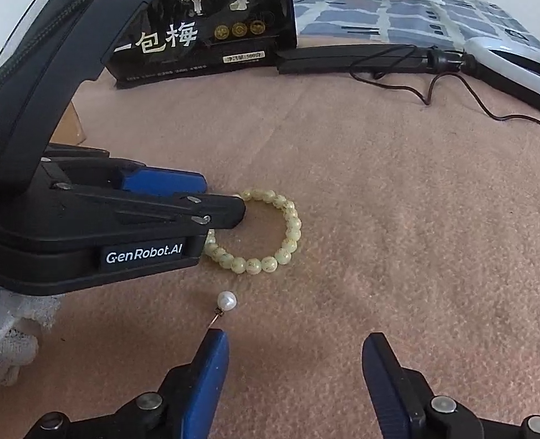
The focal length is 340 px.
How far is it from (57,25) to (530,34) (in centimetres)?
105.1

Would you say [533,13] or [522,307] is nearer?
[522,307]

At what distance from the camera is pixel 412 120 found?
0.834 feet

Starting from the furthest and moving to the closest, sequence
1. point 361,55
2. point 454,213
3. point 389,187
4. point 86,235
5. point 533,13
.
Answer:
point 533,13 > point 361,55 > point 389,187 > point 454,213 > point 86,235

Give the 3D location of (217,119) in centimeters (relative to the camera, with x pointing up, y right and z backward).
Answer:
(8.5, -4.5, -27.9)

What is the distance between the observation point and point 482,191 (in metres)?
0.19

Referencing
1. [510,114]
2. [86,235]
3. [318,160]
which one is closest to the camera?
[86,235]

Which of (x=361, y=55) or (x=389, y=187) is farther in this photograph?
(x=361, y=55)

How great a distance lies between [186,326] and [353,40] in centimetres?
41.0

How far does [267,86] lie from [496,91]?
250mm

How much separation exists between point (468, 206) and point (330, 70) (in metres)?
0.21

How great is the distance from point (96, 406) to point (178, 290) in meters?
0.07

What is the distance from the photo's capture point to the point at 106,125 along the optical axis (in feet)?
1.02

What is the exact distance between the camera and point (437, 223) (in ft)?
0.57

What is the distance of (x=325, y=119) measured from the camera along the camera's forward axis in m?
0.26

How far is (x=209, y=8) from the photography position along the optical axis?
32.1 centimetres

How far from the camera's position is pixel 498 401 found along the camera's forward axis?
0.336 feet

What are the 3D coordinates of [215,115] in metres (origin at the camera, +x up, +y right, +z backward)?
(0.090, -0.047, -0.286)

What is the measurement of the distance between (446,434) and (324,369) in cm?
7.3

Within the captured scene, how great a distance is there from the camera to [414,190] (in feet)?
0.64

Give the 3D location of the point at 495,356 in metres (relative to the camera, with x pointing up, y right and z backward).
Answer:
(-0.058, 0.098, -0.116)

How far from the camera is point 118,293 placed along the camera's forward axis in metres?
0.16

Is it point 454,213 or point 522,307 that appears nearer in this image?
point 522,307
